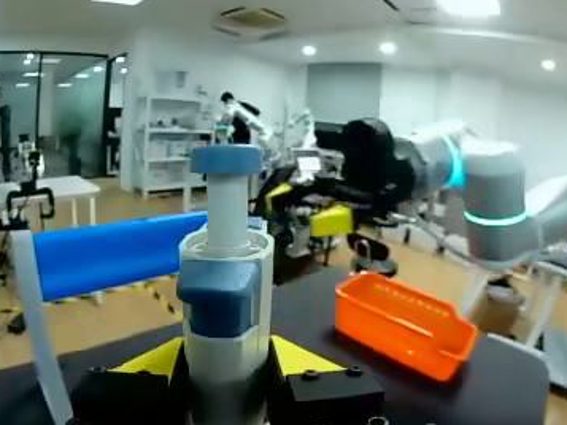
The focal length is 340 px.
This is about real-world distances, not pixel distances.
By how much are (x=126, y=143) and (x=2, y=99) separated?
2.351m

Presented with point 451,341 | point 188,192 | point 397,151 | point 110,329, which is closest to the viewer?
point 397,151

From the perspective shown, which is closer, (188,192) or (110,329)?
(110,329)

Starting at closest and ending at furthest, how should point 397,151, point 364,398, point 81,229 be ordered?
point 364,398 → point 81,229 → point 397,151

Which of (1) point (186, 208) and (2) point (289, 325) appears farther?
(1) point (186, 208)

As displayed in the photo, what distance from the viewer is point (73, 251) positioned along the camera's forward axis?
0.291m

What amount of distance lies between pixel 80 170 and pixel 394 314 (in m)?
5.872

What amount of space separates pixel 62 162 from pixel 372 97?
5559mm

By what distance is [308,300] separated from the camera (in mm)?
773

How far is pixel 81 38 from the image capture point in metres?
4.413

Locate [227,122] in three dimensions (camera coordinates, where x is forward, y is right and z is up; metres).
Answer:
(2.971, -0.490, 0.820)

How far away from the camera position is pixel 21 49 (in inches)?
145.78

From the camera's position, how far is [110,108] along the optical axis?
5223 mm

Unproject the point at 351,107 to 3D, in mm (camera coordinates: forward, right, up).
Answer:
(5973, 1311, 1932)

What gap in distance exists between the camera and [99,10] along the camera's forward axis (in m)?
3.261

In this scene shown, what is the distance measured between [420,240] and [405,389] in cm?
343.6

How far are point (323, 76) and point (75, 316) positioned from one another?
5984 millimetres

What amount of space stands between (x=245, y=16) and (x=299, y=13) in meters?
0.709

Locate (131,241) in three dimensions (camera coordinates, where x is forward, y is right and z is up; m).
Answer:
(0.340, -0.165, -0.033)

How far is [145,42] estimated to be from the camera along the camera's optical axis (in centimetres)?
411.2

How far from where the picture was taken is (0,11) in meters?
2.490

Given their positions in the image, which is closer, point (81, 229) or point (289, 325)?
point (81, 229)

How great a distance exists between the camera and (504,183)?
1.231ft
